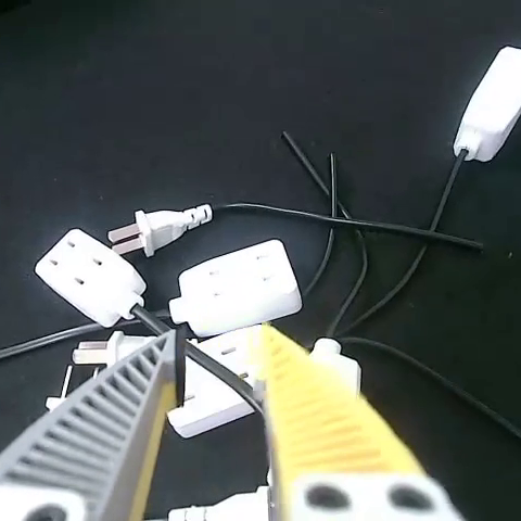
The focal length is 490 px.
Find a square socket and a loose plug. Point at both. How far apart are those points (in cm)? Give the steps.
Square socket: at (89, 278), depth ≈ 21.6 cm
Loose plug: at (156, 229), depth ≈ 23.0 cm
Offset in the image plane ≈ 3.6 cm
Depth offset = 23.0 - 21.6 = 1.4 cm
Distance = √(offset in the image plane² + depth offset²) = √(3.6² + 1.4²) = 3.9 cm
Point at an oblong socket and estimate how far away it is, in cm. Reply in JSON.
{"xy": [236, 284], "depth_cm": 20.6}
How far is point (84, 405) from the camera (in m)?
0.096
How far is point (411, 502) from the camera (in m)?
0.072
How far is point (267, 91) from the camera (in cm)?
28.5
